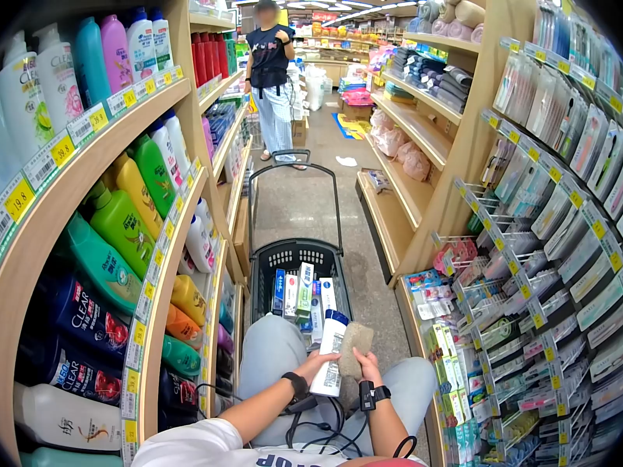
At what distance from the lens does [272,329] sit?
0.538 meters

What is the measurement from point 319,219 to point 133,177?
142.5 cm

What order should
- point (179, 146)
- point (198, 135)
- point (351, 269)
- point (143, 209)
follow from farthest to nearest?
1. point (351, 269)
2. point (198, 135)
3. point (179, 146)
4. point (143, 209)

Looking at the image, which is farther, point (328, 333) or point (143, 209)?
point (328, 333)

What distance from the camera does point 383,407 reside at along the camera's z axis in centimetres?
40.7

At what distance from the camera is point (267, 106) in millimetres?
1906

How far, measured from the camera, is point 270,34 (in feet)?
4.460

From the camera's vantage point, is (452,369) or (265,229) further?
(265,229)

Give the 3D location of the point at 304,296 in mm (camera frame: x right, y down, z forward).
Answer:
(-28, 237, 884)

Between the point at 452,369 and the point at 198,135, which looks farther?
the point at 452,369

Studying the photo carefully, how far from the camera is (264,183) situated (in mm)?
1945

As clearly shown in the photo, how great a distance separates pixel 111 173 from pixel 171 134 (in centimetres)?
22.1

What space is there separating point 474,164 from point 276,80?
167.8cm

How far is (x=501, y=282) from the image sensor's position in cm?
80.1

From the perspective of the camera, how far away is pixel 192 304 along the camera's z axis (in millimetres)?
547

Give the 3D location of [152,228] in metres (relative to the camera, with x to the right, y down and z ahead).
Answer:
(-0.315, -0.014, 0.399)

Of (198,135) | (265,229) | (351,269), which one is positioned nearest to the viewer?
(198,135)

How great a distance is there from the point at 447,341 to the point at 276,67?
2.188m

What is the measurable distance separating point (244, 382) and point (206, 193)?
1.875ft

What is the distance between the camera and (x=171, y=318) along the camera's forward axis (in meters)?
0.440

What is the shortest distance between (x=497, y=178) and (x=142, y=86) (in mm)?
1064

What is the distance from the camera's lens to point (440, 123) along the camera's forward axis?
106.0 cm

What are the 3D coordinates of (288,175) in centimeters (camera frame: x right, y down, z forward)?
(-20.2, -51.3, 205.5)
